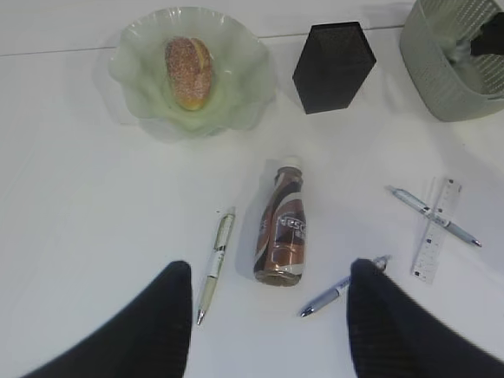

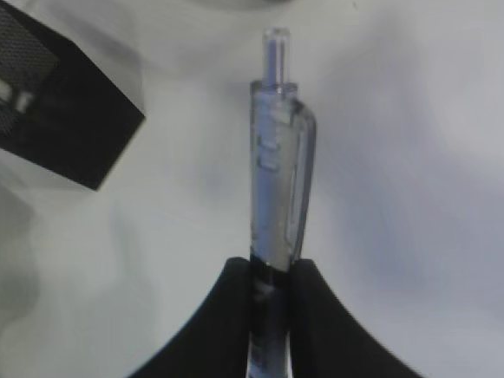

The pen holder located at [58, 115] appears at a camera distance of 25.2 centimetres.
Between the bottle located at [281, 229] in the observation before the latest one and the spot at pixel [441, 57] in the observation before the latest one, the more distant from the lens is the spot at pixel [441, 57] in the observation before the latest one.
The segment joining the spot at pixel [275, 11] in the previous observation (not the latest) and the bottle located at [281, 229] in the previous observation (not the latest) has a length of 41.2 centimetres.
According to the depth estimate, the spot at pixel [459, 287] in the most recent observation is 29.5 centimetres from the camera.
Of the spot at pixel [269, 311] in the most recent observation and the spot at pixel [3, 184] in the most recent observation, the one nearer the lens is the spot at pixel [269, 311] in the most recent observation.
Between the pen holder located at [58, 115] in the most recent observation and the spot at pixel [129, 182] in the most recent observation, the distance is 9.9 centimetres.
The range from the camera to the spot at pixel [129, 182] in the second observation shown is 34.2 centimetres.
